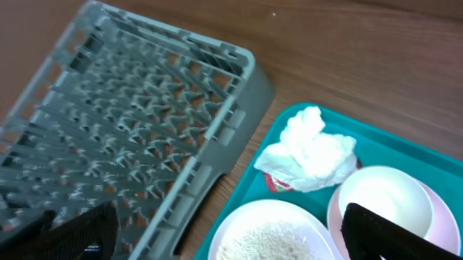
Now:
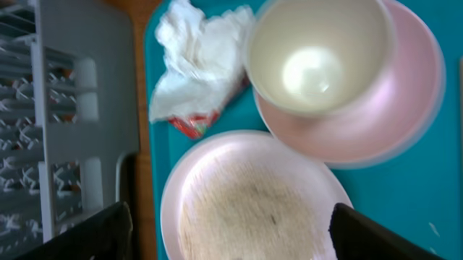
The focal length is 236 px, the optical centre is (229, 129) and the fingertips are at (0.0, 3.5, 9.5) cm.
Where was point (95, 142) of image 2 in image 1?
[216, 158]
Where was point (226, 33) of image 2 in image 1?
[332, 149]
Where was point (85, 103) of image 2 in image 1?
[226, 133]
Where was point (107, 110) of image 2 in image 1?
[232, 143]
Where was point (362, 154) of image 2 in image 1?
out of view
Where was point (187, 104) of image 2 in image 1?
[285, 175]
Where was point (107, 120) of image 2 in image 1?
[229, 148]
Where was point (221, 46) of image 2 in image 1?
[324, 155]
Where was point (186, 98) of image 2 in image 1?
[284, 169]
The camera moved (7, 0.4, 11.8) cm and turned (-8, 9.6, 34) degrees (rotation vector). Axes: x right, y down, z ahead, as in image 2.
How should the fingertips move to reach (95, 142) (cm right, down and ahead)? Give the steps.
Same point in image 1: (216, 158)
Lens distortion: small
Without the rotation = (216, 158) rotated by (8, -9.6, -34) degrees = (187, 141)
Disparity in x = 187 - 95 = 92 px
Pixels from centre = 187 - 229 = -42 px
Depth = (focal length * move right - pixels from centre * move ahead) / disparity = (236 * 7 - (-42) * 11.8) / 92 = (1652 - (-495.6)) / 92 = 2147.6 / 92 = 23.3 cm
Right of the camera ~ -13.3 cm
Down from the camera ~ 1.4 cm
Offset = (right, down, depth) - fingertips = (-13.3, 1.4, 23.3) - (0.0, 3.5, 9.5) = (-13.3, -2.1, 13.8) cm
Between the fingers? no
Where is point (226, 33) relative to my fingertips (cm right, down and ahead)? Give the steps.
Same point in image 1: (332, 149)
Lens distortion: small
Without the rotation = (332, 149) rotated by (8, -9.6, -34) degrees = (276, 70)
Disparity in x = 276 - 226 = 50 px
Pixels from centre = 276 - 229 = 47 px
Depth = (focal length * move right - pixels from centre * move ahead) / disparity = (236 * 7 - 47 * 11.8) / 50 = (1652 - 554.6) / 50 = 1097.4 / 50 = 21.9 cm
Right of the camera = (x - centre x) * depth / focal length = (226 - 229) * 21.9 / 236 = -0.3 cm
Down from the camera = (y - centre y) * depth / focal length = (33 - 129) * 21.9 / 236 = -8.9 cm
Offset = (right, down, depth) - fingertips = (-0.3, -8.9, 21.9) - (0.0, 3.5, 9.5) = (-0.3, -12.4, 12.4) cm
Between the fingers? no
